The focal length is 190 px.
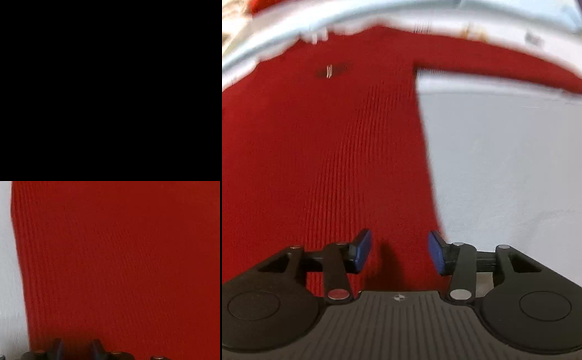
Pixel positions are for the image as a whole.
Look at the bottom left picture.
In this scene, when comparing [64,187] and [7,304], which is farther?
[64,187]

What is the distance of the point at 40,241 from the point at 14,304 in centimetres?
5.8

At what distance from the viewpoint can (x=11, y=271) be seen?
0.511 feet

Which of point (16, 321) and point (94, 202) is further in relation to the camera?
point (94, 202)

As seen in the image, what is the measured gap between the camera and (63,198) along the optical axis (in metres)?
0.179

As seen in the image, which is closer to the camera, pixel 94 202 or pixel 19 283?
pixel 19 283

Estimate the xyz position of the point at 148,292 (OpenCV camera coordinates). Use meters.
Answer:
(0.034, 0.019, 0.168)

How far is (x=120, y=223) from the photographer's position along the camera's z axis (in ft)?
0.604

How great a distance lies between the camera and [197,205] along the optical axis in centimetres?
22.5

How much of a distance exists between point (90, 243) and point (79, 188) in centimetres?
6.5

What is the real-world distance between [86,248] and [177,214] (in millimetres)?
116

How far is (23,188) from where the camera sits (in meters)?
0.175

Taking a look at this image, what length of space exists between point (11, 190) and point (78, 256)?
11.1cm

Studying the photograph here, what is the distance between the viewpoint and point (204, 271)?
0.632ft

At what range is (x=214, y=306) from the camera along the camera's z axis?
0.182 meters

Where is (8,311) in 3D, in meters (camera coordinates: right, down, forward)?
(-0.084, 0.033, 0.144)

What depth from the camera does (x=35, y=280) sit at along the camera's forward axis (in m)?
0.150
